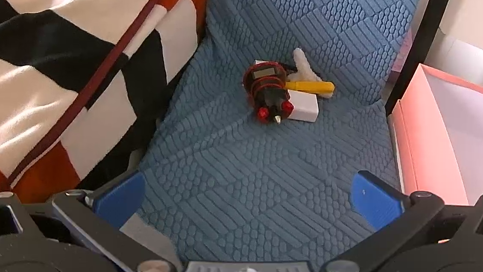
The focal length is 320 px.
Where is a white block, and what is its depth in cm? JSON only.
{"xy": [303, 108], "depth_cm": 51.6}
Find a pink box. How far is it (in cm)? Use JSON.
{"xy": [419, 130], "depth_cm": 45.9}
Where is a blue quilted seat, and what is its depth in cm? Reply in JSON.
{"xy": [250, 164], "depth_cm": 44.3}
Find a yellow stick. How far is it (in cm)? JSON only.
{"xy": [312, 86], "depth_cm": 54.8}
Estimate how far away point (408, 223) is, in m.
0.077
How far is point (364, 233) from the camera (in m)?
0.377
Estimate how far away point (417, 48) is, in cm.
53.7
